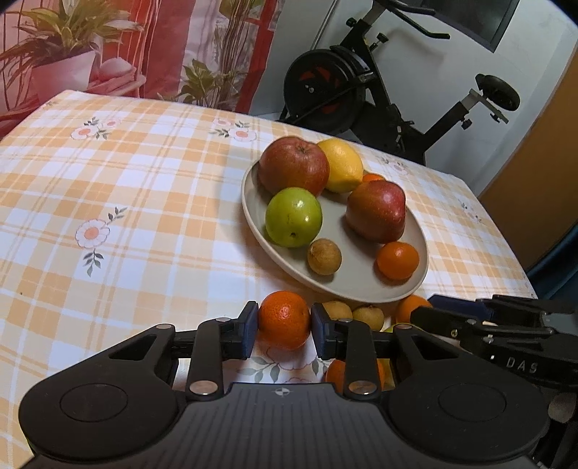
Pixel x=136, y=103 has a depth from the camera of 32 centimeters.
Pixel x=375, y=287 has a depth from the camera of 23 centimeters.
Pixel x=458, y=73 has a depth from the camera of 90 centimeters.
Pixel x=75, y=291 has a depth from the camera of 15 centimeters.
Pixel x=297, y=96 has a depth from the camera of 127 centimeters.
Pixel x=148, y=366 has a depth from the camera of 6 centimeters.
